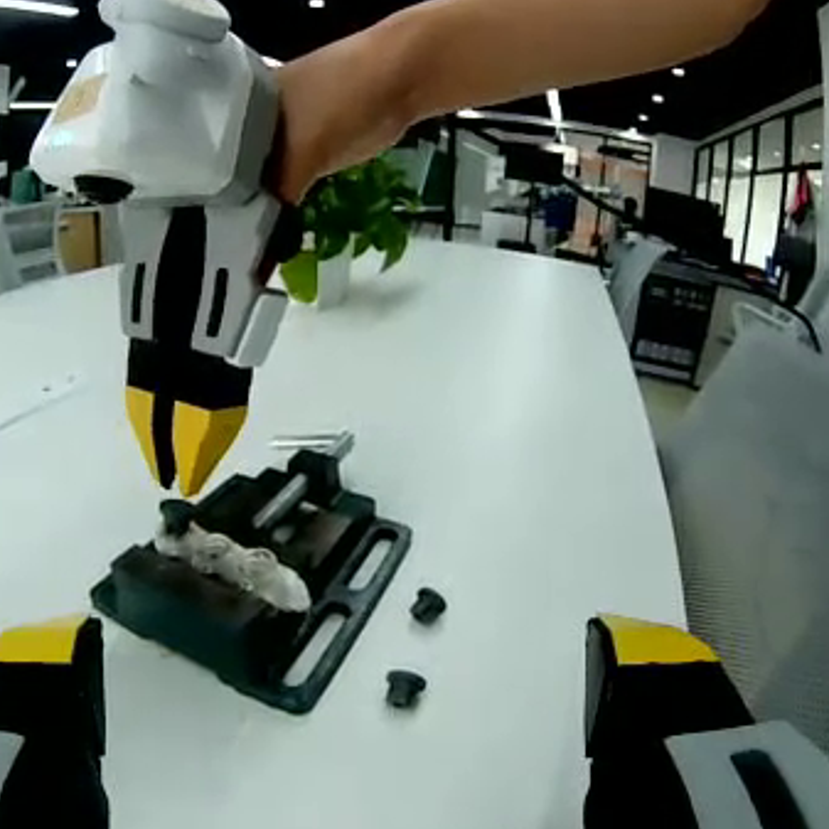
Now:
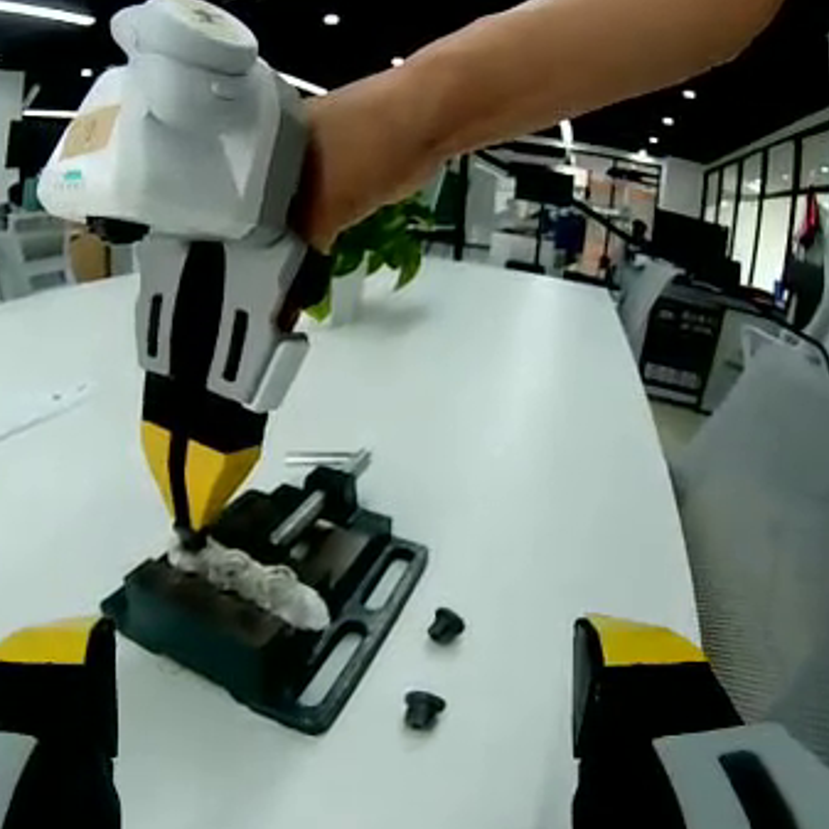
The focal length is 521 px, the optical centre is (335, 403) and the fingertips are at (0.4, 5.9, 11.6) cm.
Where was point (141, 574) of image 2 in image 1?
[128, 560]
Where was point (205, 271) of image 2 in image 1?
[187, 237]
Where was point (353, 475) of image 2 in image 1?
[335, 458]
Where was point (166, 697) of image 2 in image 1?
[153, 679]
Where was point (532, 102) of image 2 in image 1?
[512, 68]
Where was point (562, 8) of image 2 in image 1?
out of view
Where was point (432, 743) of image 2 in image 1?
[415, 722]
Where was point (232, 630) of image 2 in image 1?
[216, 613]
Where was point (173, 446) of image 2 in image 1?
[157, 408]
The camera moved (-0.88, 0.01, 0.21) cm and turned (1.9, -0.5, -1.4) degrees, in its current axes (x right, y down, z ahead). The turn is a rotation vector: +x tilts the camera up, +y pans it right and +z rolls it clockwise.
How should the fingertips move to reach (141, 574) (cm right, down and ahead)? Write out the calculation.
Match in image 1: (128, 560)
Lens distortion: too large to triangulate
Estimated depth: about 22.5 cm
Right of the camera: about -9.2 cm
Down from the camera: about 8.1 cm
From the fingertips = (right, down, depth) - fingertips = (-9.2, 8.1, 22.5) - (0.4, 5.9, 11.6) = (-9.6, 2.2, 10.9) cm
Between the fingers? no
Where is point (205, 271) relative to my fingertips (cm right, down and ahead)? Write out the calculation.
Match in image 1: (187, 237)
Lens distortion: too large to triangulate
Estimated depth: about 20.3 cm
Right of the camera: about -5.3 cm
Down from the camera: about -5.4 cm
From the fingertips = (right, down, depth) - fingertips = (-5.3, -5.4, 20.3) - (0.4, 5.9, 11.6) = (-5.7, -11.3, 8.7) cm
Between the fingers? no
